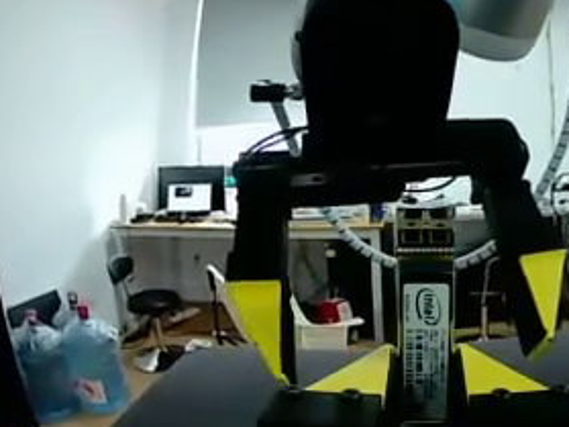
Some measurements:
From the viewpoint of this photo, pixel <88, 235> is 99.6 inches away.
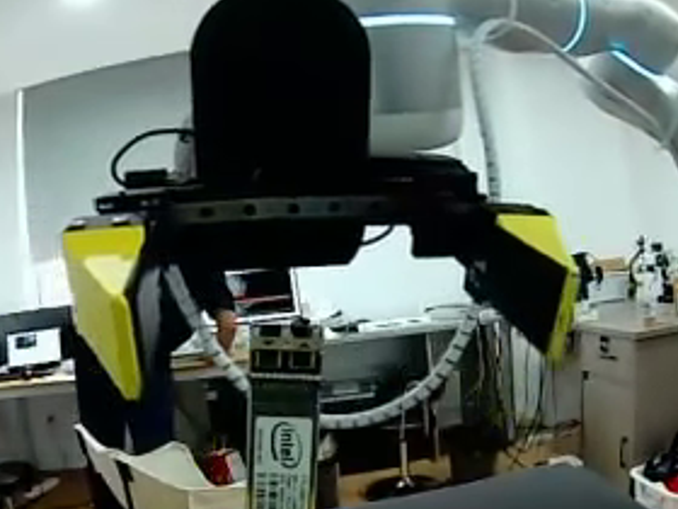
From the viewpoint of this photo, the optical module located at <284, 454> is 3.6 inches away.
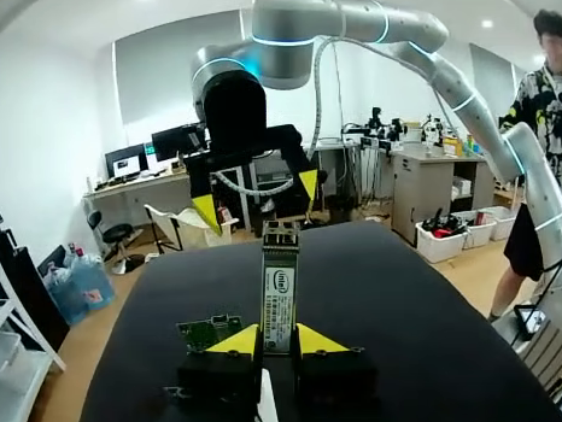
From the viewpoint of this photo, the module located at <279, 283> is 3.9 inches away.
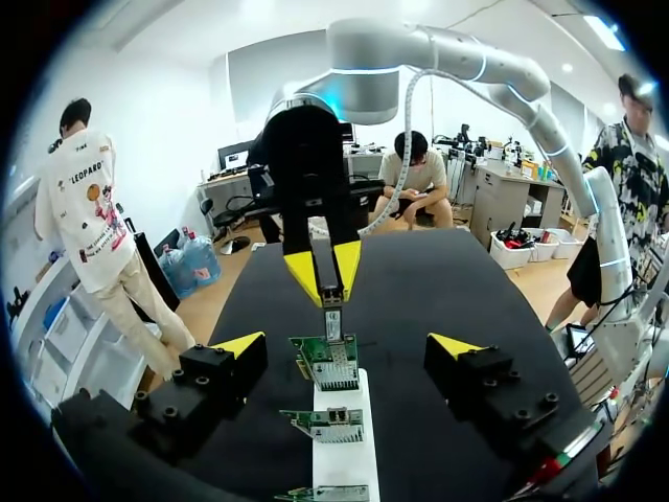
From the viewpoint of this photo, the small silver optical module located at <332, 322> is 6.6 inches away.
